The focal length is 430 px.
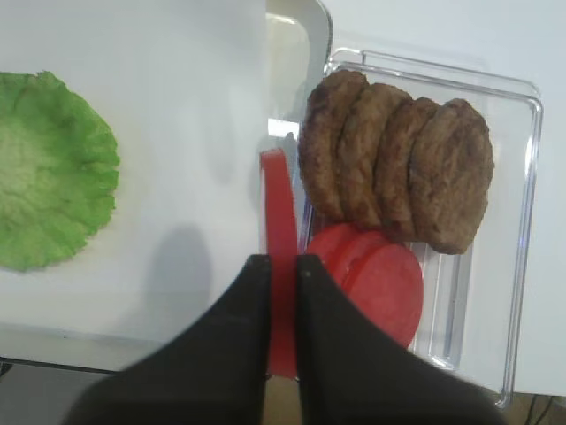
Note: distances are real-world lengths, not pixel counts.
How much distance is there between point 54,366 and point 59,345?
0.049 feet

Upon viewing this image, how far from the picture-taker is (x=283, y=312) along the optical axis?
4.65 inches

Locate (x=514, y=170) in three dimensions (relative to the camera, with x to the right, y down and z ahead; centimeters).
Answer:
(16.5, -2.1, 31.4)

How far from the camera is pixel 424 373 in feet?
0.202

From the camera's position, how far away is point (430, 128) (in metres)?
0.246

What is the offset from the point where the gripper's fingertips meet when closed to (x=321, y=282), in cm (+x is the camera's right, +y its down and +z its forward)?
(0.9, -0.6, -2.3)

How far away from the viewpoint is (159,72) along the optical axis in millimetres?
288

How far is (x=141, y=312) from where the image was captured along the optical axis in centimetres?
27.9

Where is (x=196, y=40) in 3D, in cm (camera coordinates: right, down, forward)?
(-6.0, -10.7, 29.2)

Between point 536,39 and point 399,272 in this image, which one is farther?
point 536,39

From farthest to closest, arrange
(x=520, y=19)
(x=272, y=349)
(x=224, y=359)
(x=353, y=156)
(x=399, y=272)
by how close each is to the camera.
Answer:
(x=520, y=19) → (x=399, y=272) → (x=353, y=156) → (x=272, y=349) → (x=224, y=359)

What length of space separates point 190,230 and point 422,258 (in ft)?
0.529

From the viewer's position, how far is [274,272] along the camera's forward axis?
0.392 ft

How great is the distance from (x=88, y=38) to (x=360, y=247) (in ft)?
0.722

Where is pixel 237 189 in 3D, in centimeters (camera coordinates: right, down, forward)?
(-3.2, -0.6, 29.1)

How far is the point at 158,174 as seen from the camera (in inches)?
11.24

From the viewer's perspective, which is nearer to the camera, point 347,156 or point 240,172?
point 347,156

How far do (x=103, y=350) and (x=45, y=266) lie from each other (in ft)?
0.210

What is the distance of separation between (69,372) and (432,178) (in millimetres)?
243

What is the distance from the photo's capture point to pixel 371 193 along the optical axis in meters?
0.242

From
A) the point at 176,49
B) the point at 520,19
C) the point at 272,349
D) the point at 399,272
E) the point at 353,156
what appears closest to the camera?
the point at 272,349

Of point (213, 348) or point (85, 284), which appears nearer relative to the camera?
point (213, 348)

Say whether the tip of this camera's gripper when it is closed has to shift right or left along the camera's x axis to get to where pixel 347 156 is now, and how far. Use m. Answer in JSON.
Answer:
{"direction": "right", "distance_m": 0.033}

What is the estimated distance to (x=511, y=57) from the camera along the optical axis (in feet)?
1.040

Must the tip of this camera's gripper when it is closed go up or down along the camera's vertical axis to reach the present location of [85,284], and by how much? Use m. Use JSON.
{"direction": "down", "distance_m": 0.029}

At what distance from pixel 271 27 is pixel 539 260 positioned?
252 millimetres

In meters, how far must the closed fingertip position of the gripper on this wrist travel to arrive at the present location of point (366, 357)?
0.056
